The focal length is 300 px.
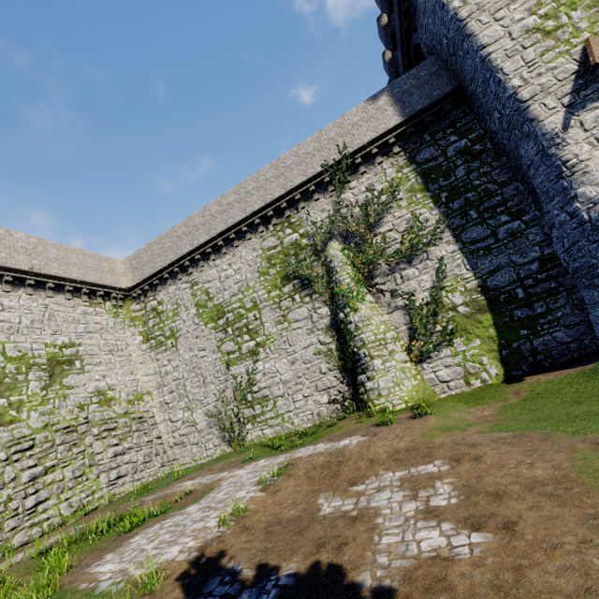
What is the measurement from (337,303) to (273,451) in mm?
7912

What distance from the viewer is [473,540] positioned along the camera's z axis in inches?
177

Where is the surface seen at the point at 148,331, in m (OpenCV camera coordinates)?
(-10.99, 2.35, 21.78)

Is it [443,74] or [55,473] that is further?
[443,74]

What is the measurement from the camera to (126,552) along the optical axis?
301 inches

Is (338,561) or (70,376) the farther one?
(70,376)

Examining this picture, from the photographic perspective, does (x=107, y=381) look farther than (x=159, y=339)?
No

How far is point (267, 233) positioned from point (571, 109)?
48.4 ft

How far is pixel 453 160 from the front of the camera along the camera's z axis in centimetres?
1532

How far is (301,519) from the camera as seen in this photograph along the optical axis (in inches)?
278

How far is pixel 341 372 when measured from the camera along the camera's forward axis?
1587 cm

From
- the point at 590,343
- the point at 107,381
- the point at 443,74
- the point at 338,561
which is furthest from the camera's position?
the point at 107,381

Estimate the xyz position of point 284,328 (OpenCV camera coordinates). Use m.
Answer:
(-0.91, 1.74, 17.67)

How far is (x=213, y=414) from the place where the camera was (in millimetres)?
18719

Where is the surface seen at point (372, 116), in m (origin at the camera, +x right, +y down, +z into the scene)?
(4.08, -10.28, 16.83)

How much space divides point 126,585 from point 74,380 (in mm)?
14583

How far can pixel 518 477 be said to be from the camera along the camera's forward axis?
19.1 ft

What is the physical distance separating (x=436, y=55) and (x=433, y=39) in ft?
2.66

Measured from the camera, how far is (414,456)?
838cm

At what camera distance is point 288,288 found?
17.9 metres

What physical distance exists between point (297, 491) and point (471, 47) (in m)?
18.8

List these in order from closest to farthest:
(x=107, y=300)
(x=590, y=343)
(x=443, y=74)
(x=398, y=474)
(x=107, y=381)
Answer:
(x=398, y=474) < (x=590, y=343) < (x=443, y=74) < (x=107, y=381) < (x=107, y=300)

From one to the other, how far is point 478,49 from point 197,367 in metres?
21.9
